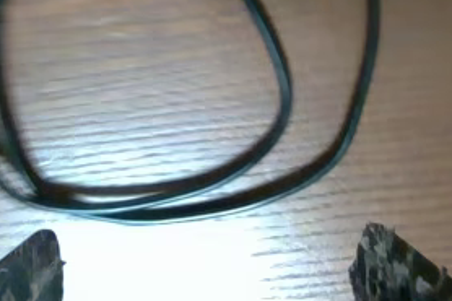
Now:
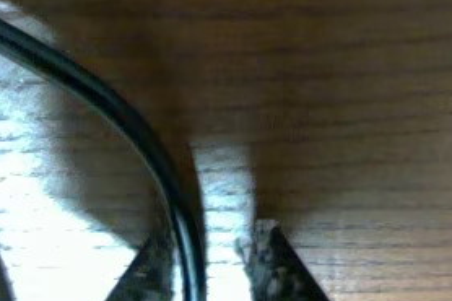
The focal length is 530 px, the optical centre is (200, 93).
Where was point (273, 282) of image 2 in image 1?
on the gripper
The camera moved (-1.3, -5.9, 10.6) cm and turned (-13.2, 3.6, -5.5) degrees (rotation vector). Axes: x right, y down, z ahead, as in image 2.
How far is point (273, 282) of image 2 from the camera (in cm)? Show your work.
Match in image 1: it moves with the camera, so can't triangulate
Depth ≈ 8.5 cm
